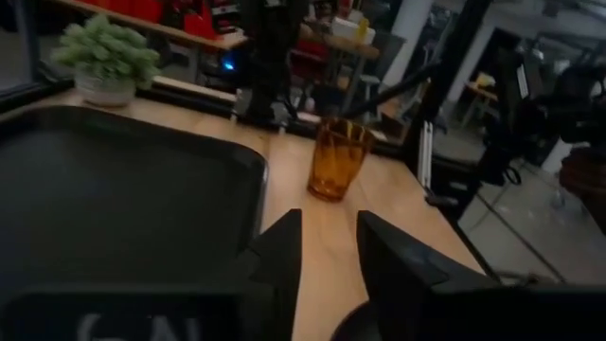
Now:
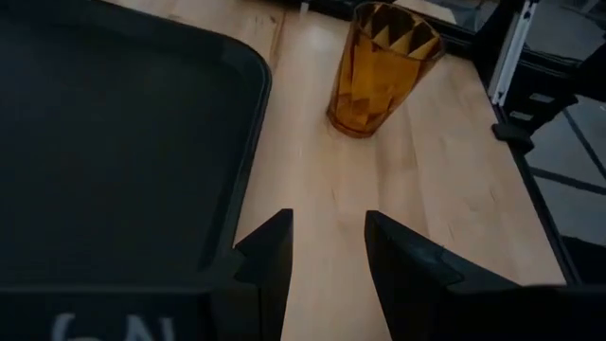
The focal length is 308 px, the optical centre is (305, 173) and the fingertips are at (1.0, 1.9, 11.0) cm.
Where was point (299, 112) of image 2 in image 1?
[288, 188]
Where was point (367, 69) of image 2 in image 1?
[331, 158]
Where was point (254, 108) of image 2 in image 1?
[260, 183]
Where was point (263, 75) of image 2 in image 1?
[263, 164]
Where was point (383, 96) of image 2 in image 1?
[343, 173]
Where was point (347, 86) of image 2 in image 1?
[320, 168]
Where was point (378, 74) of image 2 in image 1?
[338, 160]
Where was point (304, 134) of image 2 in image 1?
[293, 200]
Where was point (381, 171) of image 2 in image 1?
[350, 222]
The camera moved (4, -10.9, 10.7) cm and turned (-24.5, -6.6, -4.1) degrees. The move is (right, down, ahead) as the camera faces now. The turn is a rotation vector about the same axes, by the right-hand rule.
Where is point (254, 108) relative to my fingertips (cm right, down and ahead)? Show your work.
Same point in image 1: (260, 183)
Lens distortion: small
Without the rotation = (260, 183) rotated by (24.5, 6.6, 4.1) degrees = (298, 43)
Disparity in y = 43 - 108 = -65 px
Pixels from centre = 43 - 173 = -130 px
Depth = (focal length × move down - pixels from centre × move ahead) / disparity = (308 × (-10.9) - (-130) × 10.7) / (-65) = (-3357.2 - (-1391)) / (-65) = -1966.2 / (-65) = 30.2 cm
Right of the camera = (x - centre x) × depth / focal length = (254 - 305) × 30.2 / 308 = -5.0 cm
Down from the camera = (y - centre y) × depth / focal length = (108 - 173) × 30.2 / 308 = -6.4 cm
Offset = (right, down, depth) - fingertips = (-5.0, -6.4, 30.2) - (1.0, 1.9, 11.0) = (-6.0, -8.3, 19.2) cm
Between the fingers? no
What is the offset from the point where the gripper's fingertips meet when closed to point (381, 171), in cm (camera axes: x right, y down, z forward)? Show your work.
Same point in image 1: (350, 222)
Lens distortion: small
Without the rotation = (350, 222) rotated by (24.5, 6.6, 4.1) degrees = (390, 92)
Disparity in y = 92 - 171 = -79 px
Pixels from centre = 92 - 173 = -81 px
Depth = (focal length × move down - pixels from centre × move ahead) / disparity = (308 × (-10.9) - (-81) × 10.7) / (-79) = (-3357.2 - (-866.7)) / (-79) = -2490.5 / (-79) = 31.5 cm
Right of the camera = (x - centre x) × depth / focal length = (381 - 305) × 31.5 / 308 = 7.8 cm
Down from the camera = (y - centre y) × depth / focal length = (171 - 173) × 31.5 / 308 = -0.2 cm
Offset = (right, down, depth) - fingertips = (7.8, -0.2, 31.5) - (1.0, 1.9, 11.0) = (6.8, -2.1, 20.5) cm
Between the fingers? no
